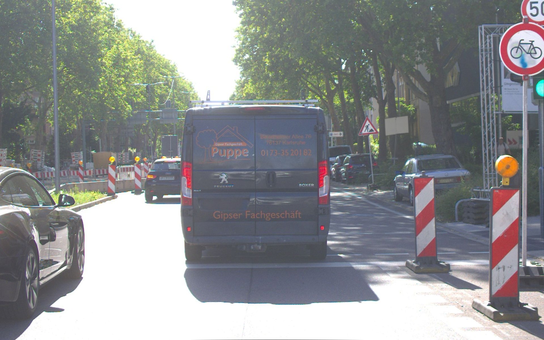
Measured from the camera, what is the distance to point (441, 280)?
11748mm

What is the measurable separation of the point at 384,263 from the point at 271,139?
2342 mm

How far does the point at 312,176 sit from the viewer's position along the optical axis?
41.5 feet

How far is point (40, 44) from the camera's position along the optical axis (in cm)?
6058

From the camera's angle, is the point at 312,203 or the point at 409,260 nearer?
the point at 312,203

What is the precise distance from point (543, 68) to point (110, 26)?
70.8 metres

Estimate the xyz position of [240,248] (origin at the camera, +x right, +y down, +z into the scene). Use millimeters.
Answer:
(-407, 1130, 13523)

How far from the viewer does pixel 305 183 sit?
1260cm

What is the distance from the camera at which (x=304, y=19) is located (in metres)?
36.4

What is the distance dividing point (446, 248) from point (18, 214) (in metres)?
8.03

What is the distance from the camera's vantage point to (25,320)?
27.5 ft

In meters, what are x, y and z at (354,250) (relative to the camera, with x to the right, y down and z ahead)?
(1.30, 1.29, 15.03)

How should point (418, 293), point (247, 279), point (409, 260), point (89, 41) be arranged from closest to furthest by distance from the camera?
1. point (418, 293)
2. point (247, 279)
3. point (409, 260)
4. point (89, 41)

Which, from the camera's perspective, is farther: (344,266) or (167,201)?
(167,201)

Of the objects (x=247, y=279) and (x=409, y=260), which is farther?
(x=409, y=260)

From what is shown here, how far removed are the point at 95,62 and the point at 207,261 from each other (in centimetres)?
6200

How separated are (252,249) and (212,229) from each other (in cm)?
58

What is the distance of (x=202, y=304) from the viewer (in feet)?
32.1

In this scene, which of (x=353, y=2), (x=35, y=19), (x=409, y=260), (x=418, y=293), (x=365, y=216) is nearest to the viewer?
(x=418, y=293)

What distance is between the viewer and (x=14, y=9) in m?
59.5

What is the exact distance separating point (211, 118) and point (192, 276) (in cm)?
210

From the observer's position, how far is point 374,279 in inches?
461

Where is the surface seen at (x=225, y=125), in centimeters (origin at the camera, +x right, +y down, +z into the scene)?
(-58, -53, 1262)
